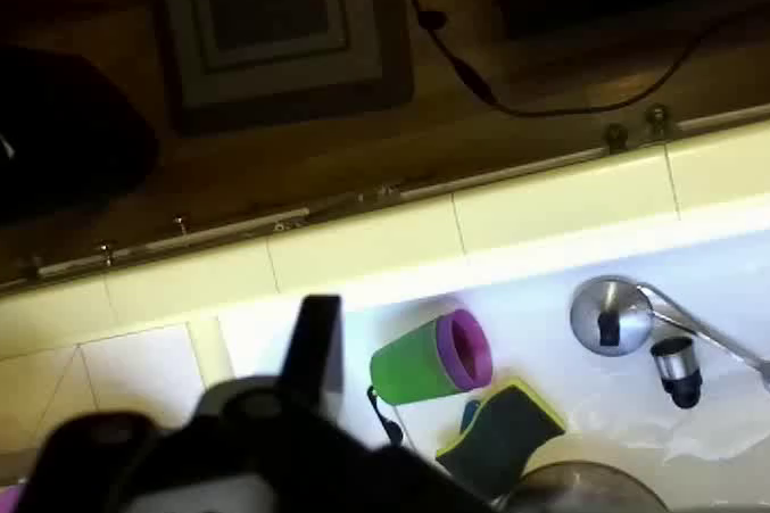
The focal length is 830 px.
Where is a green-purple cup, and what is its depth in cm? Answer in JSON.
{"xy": [433, 358], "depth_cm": 75.2}
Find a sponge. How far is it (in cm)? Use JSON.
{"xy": [501, 439], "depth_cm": 81.0}
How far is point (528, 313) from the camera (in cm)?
80.1
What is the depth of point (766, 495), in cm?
77.5
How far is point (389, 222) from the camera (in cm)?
62.5
